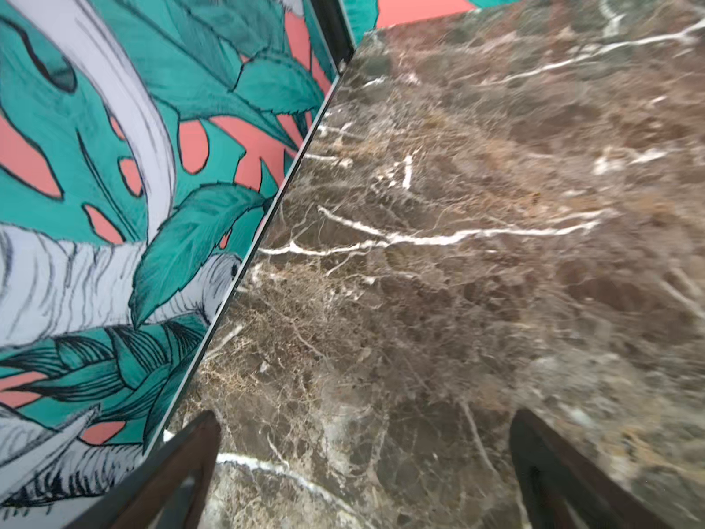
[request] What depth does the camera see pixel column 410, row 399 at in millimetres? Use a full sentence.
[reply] From the look of it, pixel column 410, row 399 is 193 mm from the camera.
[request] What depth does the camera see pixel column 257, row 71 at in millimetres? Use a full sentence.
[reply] From the look of it, pixel column 257, row 71 is 345 mm from the camera.
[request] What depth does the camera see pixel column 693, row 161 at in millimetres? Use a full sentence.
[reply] From the look of it, pixel column 693, row 161 is 194 mm from the camera.
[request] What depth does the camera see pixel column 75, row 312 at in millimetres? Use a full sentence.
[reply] From the look of it, pixel column 75, row 312 is 232 mm from the camera.
